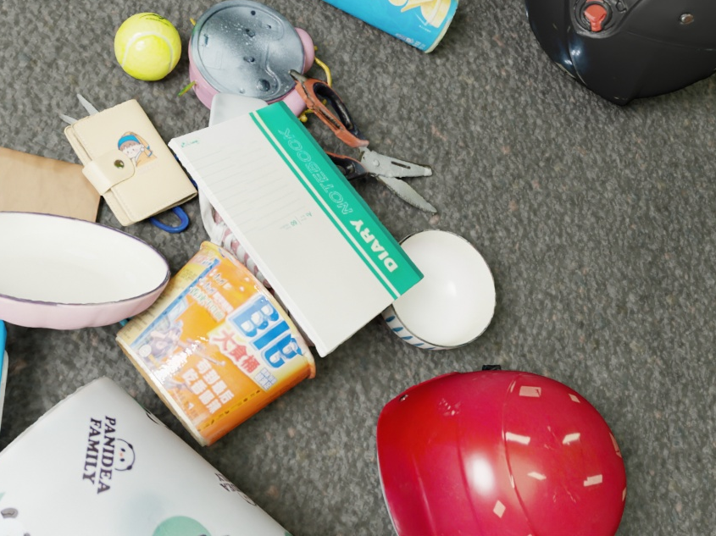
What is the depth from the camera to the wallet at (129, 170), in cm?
73.2
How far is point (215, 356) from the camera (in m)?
0.602
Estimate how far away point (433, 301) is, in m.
0.733
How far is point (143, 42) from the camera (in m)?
0.736
